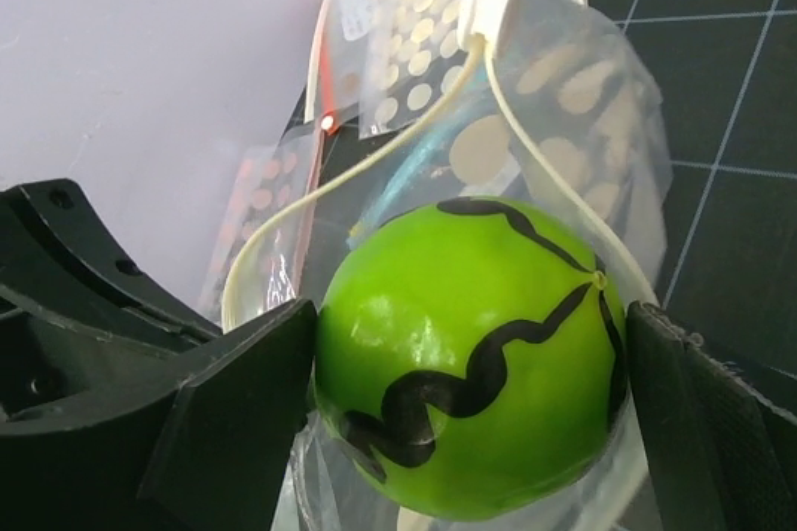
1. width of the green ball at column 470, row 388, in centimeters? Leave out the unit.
7.2
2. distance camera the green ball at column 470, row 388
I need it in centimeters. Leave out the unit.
12.0
